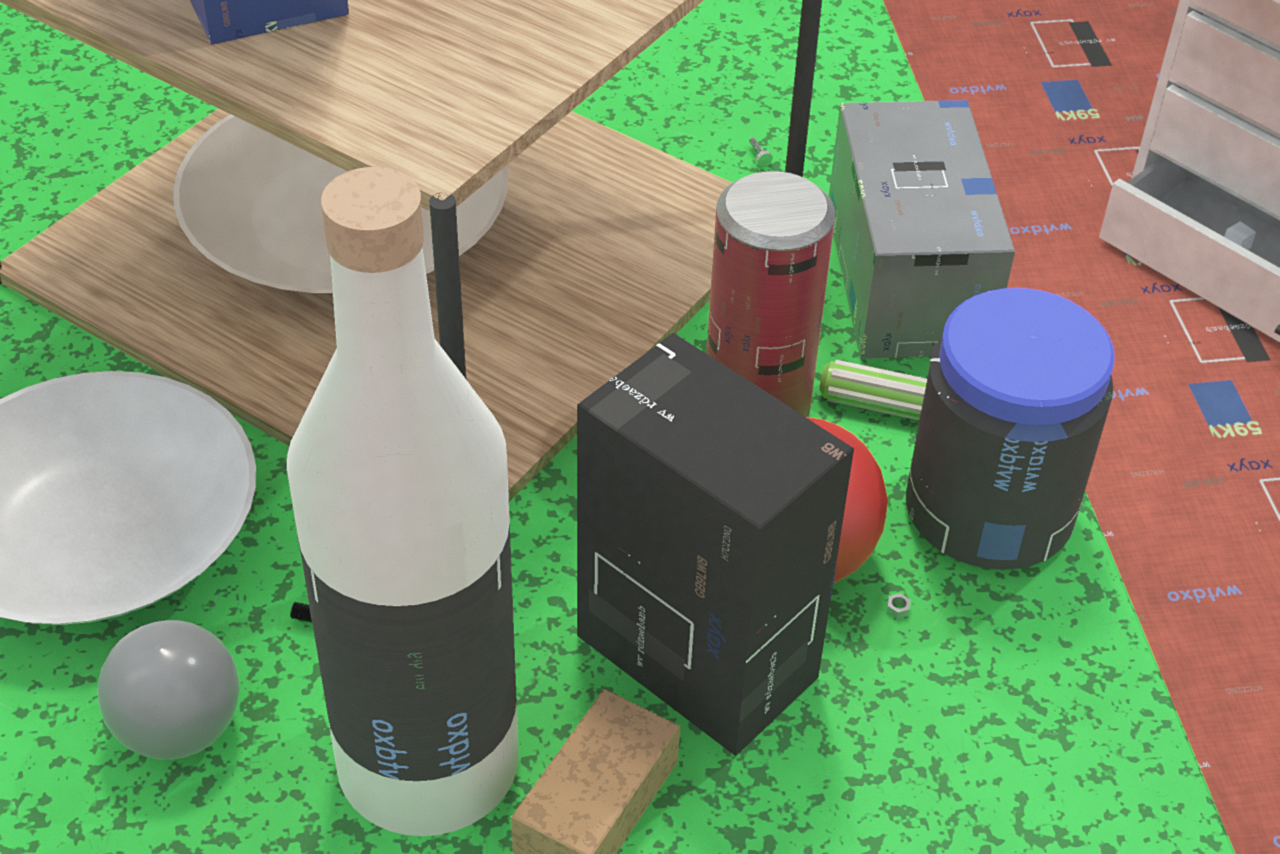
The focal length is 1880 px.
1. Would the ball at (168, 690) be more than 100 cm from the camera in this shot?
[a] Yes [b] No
[b] No
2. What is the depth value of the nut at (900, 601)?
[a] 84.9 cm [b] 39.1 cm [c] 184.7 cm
[a] 84.9 cm
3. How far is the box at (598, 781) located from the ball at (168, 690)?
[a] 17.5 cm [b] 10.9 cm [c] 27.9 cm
[a] 17.5 cm
